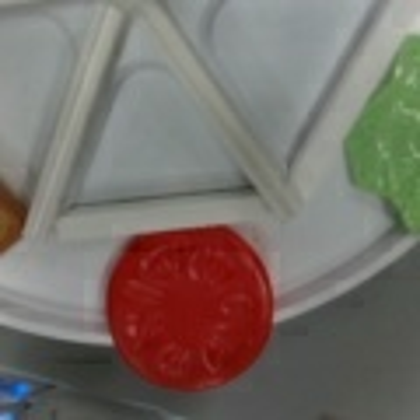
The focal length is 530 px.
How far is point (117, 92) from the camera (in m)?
0.179
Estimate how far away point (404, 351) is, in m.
0.338
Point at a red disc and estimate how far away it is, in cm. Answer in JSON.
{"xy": [187, 306], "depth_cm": 20.4}
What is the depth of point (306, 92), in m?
0.181
